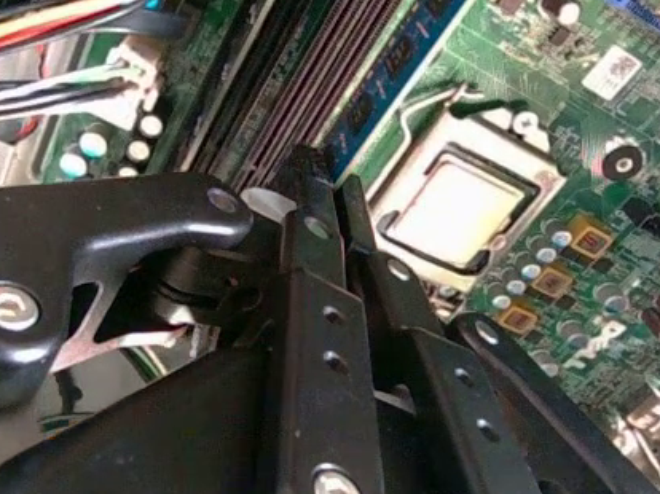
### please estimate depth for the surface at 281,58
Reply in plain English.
Approximately 6.6 inches.

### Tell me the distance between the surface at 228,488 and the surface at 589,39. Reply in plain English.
They're about 6.3 inches apart.

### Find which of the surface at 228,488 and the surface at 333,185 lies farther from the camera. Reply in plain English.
The farther one is the surface at 333,185.

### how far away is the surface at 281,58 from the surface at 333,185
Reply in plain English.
approx 1.5 inches

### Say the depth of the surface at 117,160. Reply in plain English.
Maybe 7.2 inches.

